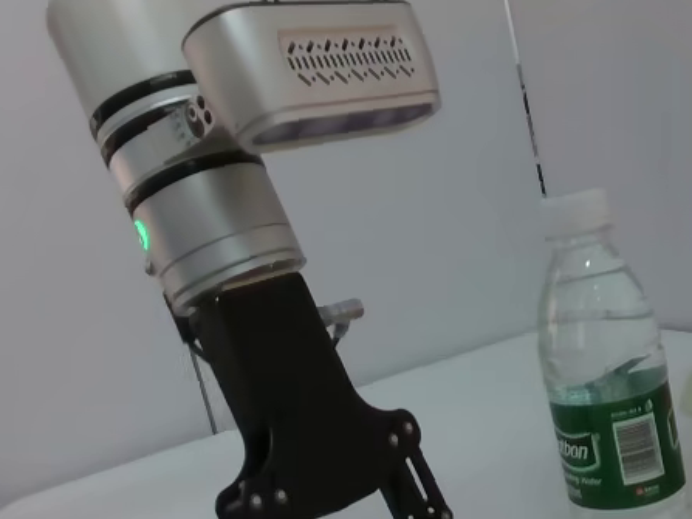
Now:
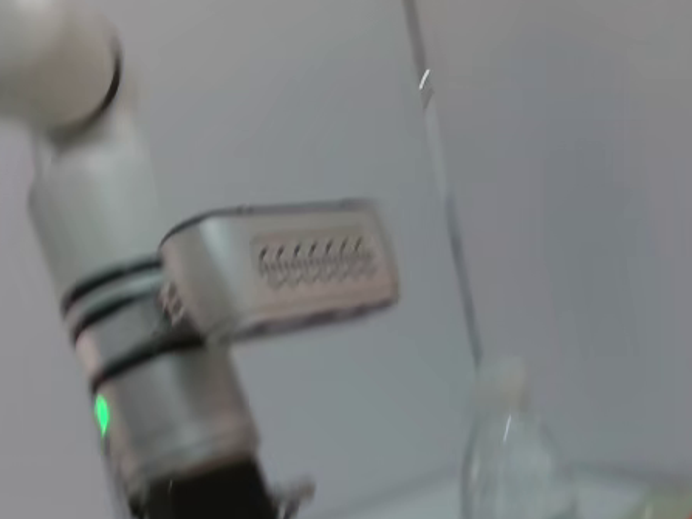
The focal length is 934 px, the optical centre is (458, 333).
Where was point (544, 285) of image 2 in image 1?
[624, 124]
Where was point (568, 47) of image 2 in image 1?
out of view
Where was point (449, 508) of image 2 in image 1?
[523, 357]
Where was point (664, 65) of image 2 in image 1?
out of view
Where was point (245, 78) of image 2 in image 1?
out of view
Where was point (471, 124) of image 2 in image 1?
out of view
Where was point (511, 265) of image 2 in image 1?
[589, 103]
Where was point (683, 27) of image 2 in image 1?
out of view
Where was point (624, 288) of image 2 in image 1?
out of view
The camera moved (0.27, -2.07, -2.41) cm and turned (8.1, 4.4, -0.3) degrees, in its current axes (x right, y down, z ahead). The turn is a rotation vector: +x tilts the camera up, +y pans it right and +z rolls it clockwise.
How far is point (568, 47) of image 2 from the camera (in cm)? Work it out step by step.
In image 1: out of view, so can't triangulate
Depth by eye ≈ 83.4 cm
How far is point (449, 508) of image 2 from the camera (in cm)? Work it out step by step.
In image 1: (523, 357)
Lens distortion: small
With the camera's turn undone = (523, 357) rotated by (-8.1, -4.4, 0.3) degrees = (451, 491)
Disparity in y = 491 - 508 = -17 px
Pixels from centre = 491 - 333 = 158 px
Depth = (focal length × move down - pixels from centre × move ahead) / disparity = (934 × (-2.07) - 158 × (-2.41)) / (-17) = (-1933.38 - (-380.78)) / (-17) = -1552.6 / (-17) = 91.3 cm
